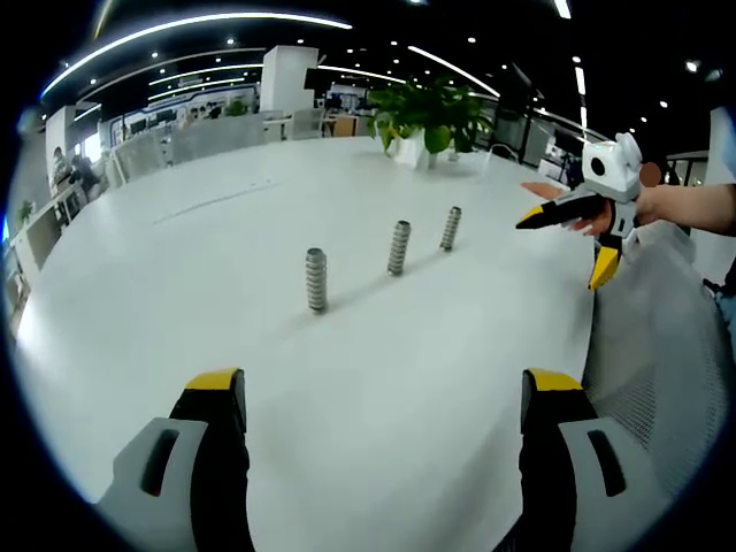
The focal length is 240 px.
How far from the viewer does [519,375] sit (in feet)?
0.54

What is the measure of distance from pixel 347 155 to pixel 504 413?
78.4 centimetres

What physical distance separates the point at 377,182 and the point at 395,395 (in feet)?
1.50

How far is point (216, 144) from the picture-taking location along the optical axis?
74.8cm

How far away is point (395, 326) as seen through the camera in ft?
0.66

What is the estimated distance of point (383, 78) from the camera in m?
4.80

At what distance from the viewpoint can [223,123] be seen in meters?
0.73

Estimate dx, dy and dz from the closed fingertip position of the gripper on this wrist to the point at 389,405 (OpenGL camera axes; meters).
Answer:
(0.004, -0.031, -0.028)

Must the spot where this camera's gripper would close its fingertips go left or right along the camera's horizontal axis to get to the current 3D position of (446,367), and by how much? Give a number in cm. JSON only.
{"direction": "right", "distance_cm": 5.0}

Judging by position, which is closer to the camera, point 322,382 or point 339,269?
point 322,382

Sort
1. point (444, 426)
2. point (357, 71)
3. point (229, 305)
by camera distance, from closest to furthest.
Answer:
1. point (444, 426)
2. point (229, 305)
3. point (357, 71)

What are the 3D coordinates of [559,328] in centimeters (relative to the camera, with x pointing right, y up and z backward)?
(20.3, -6.5, -21.0)

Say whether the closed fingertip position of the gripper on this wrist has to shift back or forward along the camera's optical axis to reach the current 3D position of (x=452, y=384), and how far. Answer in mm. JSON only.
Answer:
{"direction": "forward", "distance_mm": 43}

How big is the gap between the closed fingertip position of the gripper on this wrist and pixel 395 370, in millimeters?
53

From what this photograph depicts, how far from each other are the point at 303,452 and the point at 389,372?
0.08m

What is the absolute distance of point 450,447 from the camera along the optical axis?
11.9 cm

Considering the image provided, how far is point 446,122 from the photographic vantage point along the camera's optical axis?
0.55m

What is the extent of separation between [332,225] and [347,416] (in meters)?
0.25

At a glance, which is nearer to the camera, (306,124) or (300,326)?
(300,326)

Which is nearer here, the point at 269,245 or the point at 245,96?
the point at 269,245

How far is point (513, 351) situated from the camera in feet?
0.61

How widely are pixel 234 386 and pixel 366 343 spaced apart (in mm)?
117

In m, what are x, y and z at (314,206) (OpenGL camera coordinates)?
(-0.101, 0.102, -0.375)

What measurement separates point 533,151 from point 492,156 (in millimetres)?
4691

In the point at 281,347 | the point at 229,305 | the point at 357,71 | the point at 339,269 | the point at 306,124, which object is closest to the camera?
the point at 281,347

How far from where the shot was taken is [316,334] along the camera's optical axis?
0.604ft

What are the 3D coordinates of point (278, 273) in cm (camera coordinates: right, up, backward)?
(-10.2, -0.4, -23.7)
